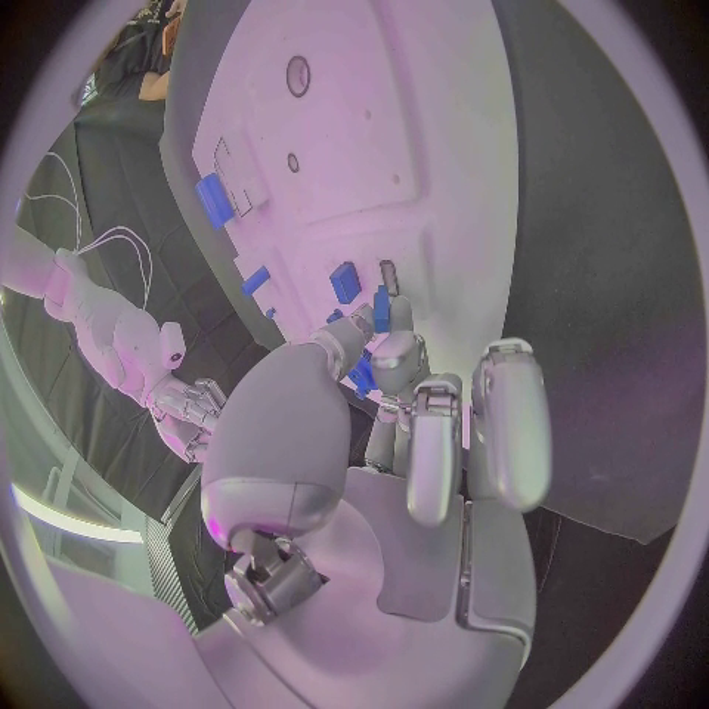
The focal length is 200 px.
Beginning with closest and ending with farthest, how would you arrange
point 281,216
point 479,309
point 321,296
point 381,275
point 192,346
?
point 479,309, point 381,275, point 281,216, point 321,296, point 192,346

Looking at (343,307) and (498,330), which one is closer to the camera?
(498,330)

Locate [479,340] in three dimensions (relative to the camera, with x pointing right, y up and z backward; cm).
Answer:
(8.5, 1.0, -12.5)

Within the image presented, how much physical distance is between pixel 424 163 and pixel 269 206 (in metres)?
0.159

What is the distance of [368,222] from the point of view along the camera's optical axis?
0.400ft

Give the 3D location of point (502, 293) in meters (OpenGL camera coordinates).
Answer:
(0.083, 0.030, -0.095)

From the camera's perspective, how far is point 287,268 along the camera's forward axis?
22.0 centimetres

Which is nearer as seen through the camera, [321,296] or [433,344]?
[433,344]

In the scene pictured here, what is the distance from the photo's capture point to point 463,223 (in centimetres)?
8.7

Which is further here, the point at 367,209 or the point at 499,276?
the point at 367,209

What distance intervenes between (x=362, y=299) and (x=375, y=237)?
0.169 ft

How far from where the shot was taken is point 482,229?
83 millimetres

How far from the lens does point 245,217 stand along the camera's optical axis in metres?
0.210

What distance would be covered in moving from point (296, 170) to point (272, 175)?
0.124ft

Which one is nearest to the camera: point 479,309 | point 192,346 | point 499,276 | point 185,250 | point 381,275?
point 499,276

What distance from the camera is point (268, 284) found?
258 mm

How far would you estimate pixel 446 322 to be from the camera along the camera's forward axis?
134 mm

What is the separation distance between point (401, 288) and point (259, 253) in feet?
0.645

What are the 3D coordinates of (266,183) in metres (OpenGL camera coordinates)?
(-0.085, 0.132, -0.151)

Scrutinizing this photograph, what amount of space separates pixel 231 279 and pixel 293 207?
1.265 ft

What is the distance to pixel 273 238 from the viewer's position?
0.201 meters

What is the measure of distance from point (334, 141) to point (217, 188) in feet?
0.687

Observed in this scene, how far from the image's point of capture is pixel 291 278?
0.227m
